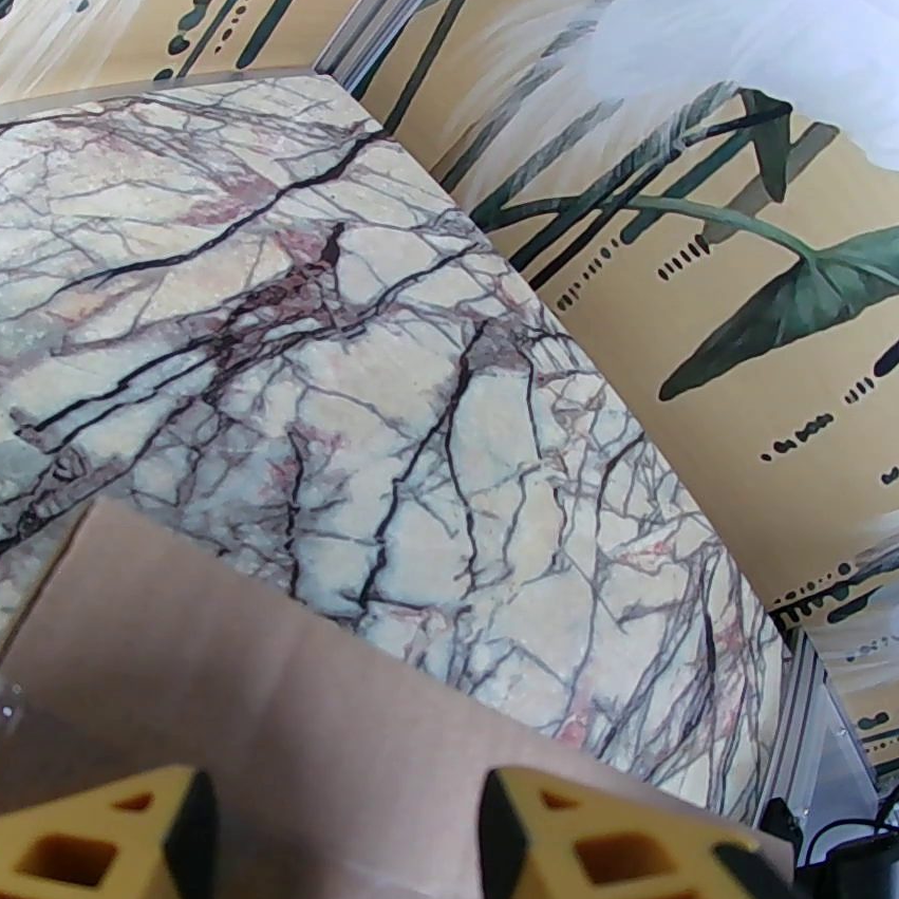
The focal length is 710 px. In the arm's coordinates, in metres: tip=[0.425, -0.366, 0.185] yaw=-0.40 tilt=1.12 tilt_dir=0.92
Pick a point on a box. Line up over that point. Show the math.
Box: at (143, 656)
Where the gripper would land: (267, 783)
Gap right in the picture ≈ -0.022 m
Gap up in the picture ≈ 0.019 m
Picture right, in the arm's axes = (cos(yaw), sin(yaw)) = (cos(-0.40), sin(-0.40)) = (0.921, -0.389)
Picture up, in the arm's axes = (-sin(yaw), cos(yaw)) = (0.389, 0.921)
Move = gap right × picture right + gap up × picture up = -0.022 × (0.921, -0.389) + 0.019 × (0.389, 0.921) = (-0.013, 0.026) m
New position = tip + move = (0.425, -0.366) + (-0.013, 0.026) = (0.412, -0.340) m
Length of the move = √((-0.013)² + 0.026²) = 0.029 m
Lined up already (within 0.02 m)? 0.029 ≥ 0.02, so no
